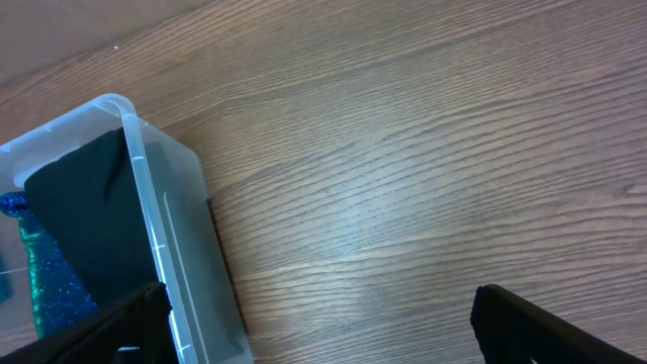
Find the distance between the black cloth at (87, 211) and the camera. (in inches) 13.1 inches
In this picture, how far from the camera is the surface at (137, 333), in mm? 80 millimeters
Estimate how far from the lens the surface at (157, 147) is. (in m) 0.325 meters
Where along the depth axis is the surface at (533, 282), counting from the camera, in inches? 12.8 inches
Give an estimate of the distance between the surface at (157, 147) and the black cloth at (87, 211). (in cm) 10.0 centimeters
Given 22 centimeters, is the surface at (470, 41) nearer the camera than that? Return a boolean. false
